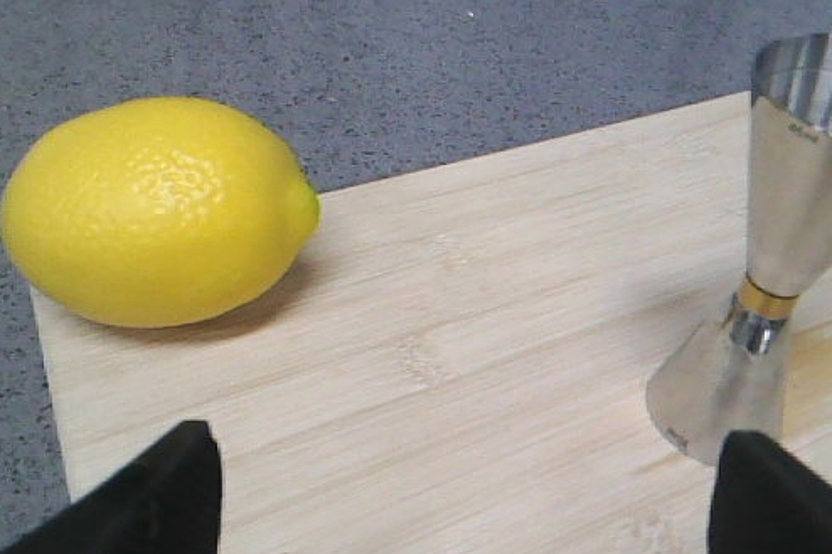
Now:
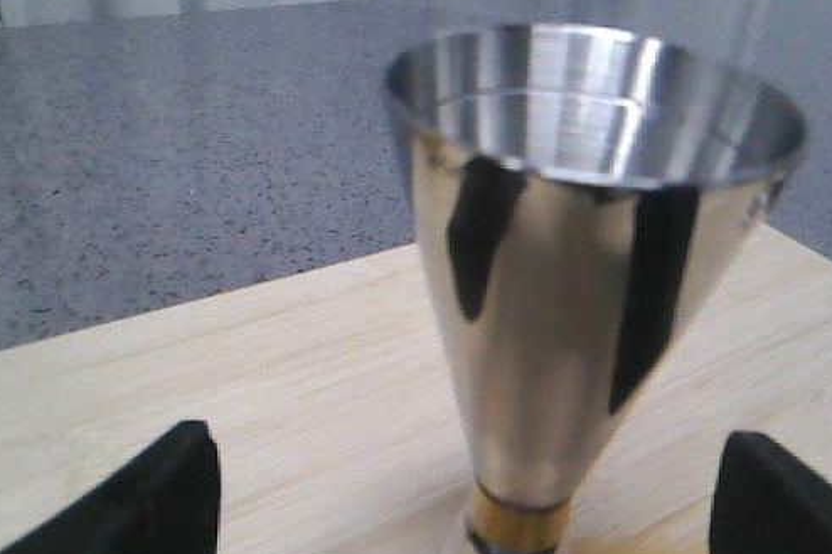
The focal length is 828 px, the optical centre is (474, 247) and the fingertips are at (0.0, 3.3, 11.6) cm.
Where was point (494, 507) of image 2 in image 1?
[757, 292]
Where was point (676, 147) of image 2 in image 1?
out of view
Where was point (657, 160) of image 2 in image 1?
out of view
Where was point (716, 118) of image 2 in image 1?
out of view
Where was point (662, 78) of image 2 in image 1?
out of view
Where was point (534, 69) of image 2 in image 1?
[827, 58]
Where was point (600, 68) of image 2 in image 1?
out of view
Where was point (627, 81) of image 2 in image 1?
out of view
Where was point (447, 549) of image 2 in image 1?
[715, 316]
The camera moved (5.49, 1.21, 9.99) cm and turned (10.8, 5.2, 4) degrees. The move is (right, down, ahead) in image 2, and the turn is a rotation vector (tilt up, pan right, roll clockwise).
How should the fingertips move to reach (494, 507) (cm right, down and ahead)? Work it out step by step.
Same point in image 1: (757, 292)
Lens distortion: small
With the camera's turn undone = (757, 292) rotated by (-10.8, -5.2, -4) degrees = (689, 431)
Parallax in x = 689 − 494 = 195 px
Pixels from centre = 689 − 474 = 215 px
Depth = (focal length × move right − pixels from centre × move ahead) ÷ parallax = (828 × 5.49 − 215 × 9.99) ÷ 195 = (4545.72 − 2147.85) ÷ 195 = 2397.87 ÷ 195 = 12.3 cm
Right of the camera = (x − centre x) × depth ÷ focal length = (494 − 474) × 12.3 ÷ 828 = 0.3 cm
Down from the camera = (y − centre y) × depth ÷ focal length = (507 − 247) × 12.3 ÷ 828 = 3.9 cm
Offset = (right, down, depth) − fingertips = (0.3, 3.9, 12.3) − (0.0, 3.3, 11.6) = (0.3, 0.6, 0.7) cm
Would closing now pinch that exact spot? yes
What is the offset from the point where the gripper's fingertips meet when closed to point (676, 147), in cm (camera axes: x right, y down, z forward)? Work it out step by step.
Same point in image 1: out of view, so can't triangulate
Depth ≈ 10.1 cm
Right of the camera = (x − centre x) × depth ÷ focal length = (676 − 474) × 10.1 ÷ 828 = 2.5 cm
Down from the camera = (y − centre y) × depth ÷ focal length = (147 − 247) × 10.1 ÷ 828 = -1.2 cm
Offset = (right, down, depth) − fingertips = (2.5, -1.2, 10.1) − (0.0, 3.3, 11.6) = (2.5, -4.5, -1.5) cm
Would closing now pinch that exact spot? no
